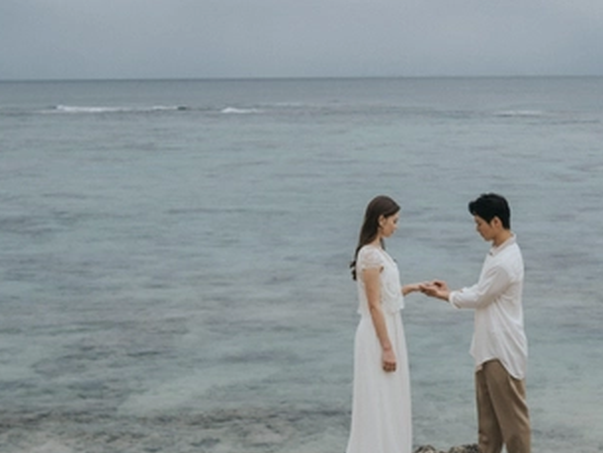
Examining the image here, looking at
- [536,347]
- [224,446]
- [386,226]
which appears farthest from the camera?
[536,347]

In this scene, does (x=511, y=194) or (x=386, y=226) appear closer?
(x=386, y=226)

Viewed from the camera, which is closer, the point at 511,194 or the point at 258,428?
the point at 258,428

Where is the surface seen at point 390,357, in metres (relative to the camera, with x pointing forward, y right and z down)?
(6.20, 0.49, 0.72)

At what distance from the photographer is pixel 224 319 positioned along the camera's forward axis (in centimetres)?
1600

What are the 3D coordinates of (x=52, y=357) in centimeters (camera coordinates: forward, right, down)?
(1422, -305, 161)

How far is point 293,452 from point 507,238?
4.72 metres

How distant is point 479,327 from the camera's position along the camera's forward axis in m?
6.50

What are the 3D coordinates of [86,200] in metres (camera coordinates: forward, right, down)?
(31.58, -5.90, -0.71)

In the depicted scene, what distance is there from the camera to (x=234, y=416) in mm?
11582

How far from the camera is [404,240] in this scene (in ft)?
77.3

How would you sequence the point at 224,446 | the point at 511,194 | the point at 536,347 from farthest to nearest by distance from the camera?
1. the point at 511,194
2. the point at 536,347
3. the point at 224,446

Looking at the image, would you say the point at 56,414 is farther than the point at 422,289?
Yes

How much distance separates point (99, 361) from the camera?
45.7ft

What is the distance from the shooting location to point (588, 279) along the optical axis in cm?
1848

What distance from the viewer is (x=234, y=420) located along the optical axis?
1144 cm

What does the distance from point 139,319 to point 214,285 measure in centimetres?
260

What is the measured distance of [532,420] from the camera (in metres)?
11.2

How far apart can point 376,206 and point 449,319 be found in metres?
9.69

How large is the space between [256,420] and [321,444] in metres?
0.96

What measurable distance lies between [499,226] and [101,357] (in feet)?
28.6

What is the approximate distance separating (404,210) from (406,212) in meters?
0.47

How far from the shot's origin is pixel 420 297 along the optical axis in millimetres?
17038
